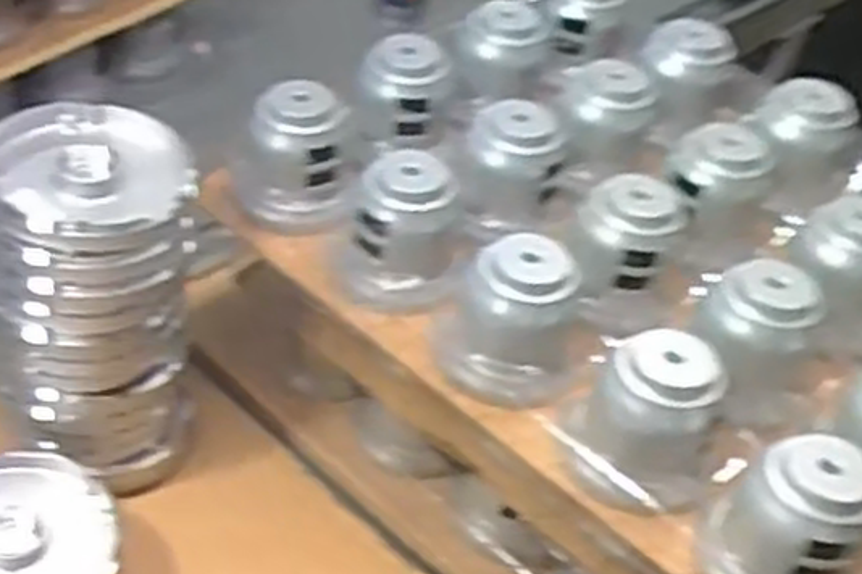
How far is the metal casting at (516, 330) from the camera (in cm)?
74.8
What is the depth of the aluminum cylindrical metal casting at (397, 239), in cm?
80.0
